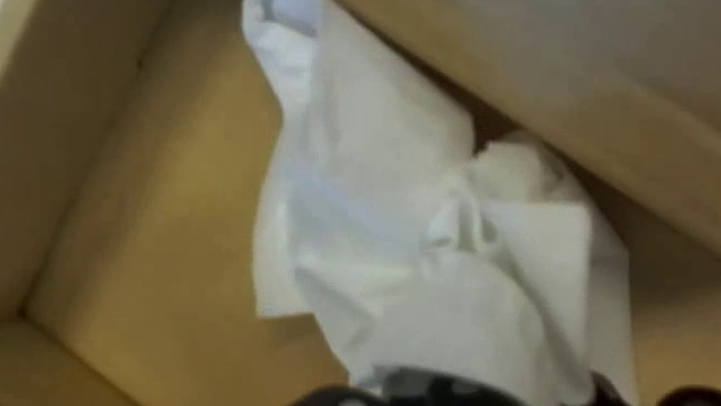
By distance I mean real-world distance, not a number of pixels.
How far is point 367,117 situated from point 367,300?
3.4 centimetres

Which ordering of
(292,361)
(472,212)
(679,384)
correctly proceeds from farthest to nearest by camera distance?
1. (292,361)
2. (679,384)
3. (472,212)

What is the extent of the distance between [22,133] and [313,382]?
9.0 centimetres

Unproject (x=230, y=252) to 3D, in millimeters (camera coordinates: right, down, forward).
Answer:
(-32, 12, 198)

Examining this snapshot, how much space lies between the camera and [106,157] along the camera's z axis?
0.207 meters

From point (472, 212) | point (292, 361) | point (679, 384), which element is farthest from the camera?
point (292, 361)

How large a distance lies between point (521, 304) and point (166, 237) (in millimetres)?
103

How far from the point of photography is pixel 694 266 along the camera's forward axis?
0.169m

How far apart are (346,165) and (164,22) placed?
77 millimetres

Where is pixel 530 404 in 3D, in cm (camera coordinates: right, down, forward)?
(2.5, 3.0, 11.9)

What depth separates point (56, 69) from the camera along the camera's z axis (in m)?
0.182

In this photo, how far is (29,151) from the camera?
18.9 cm

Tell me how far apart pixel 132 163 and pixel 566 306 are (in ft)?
0.388

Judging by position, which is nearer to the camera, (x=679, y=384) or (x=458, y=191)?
(x=458, y=191)

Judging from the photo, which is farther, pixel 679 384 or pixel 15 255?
pixel 15 255

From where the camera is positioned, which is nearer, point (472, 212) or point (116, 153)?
point (472, 212)

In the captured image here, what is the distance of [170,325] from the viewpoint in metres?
0.205

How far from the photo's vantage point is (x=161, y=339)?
0.678 feet

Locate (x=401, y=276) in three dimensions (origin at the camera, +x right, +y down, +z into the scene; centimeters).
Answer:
(0.7, 1.3, 14.6)

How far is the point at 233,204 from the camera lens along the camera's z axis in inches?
7.74

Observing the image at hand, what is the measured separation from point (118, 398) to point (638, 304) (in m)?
0.133

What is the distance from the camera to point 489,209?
0.467 ft

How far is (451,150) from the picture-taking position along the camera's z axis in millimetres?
150
